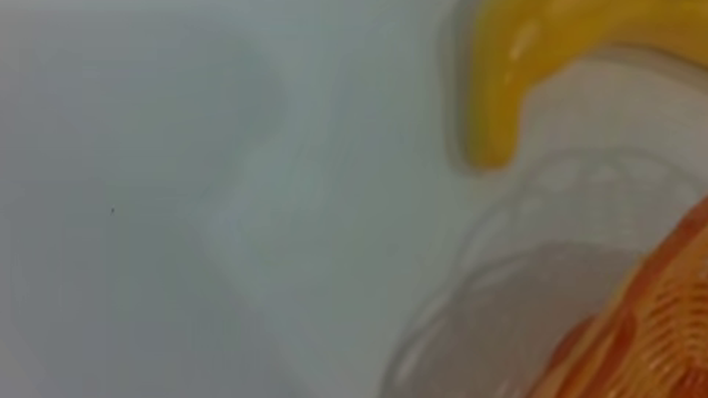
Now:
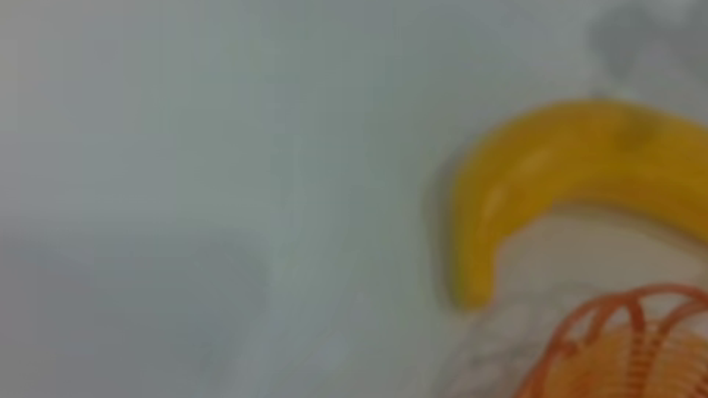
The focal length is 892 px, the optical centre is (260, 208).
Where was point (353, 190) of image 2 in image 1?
[354, 29]
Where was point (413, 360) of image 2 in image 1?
[420, 233]
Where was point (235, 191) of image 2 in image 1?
[213, 31]
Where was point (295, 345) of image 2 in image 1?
[284, 218]
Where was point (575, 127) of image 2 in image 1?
out of view
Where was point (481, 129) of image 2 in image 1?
out of view
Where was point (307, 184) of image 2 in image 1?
[300, 22]
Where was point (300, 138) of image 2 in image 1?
out of view
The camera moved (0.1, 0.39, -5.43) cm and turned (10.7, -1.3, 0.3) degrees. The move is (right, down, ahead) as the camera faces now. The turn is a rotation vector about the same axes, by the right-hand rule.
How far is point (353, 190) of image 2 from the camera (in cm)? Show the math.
In image 1: (354, 29)
Lens distortion: small
Corrected for the turn = (354, 29) rotated by (-10.7, 1.3, -0.3) degrees = (372, 197)
Shift in x = 372 - 353 = 19 px
Pixels from centre = 372 - 260 = 112 px
Depth = (focal length × move right - pixels from centre × move ahead) / shift = (892 × 0.1 - 112 × (-5.43)) / 19 = (89.2 - (-608.16)) / 19 = 697.36 / 19 = 36.7 cm
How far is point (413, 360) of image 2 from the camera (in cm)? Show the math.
In image 1: (420, 233)
Lens distortion: small
Corrected for the turn = (420, 233) rotated by (-10.7, 1.3, -0.3) degrees = (446, 402)
Shift in y = 402 - 360 = 42 px
Pixels from centre = 402 - 208 = 194 px
Depth = (focal length × move down - pixels from centre × move ahead) / shift = (892 × 0.39 - 194 × (-5.43)) / 42 = (347.88 - (-1053.42)) / 42 = 1401.3 / 42 = 33.4 cm
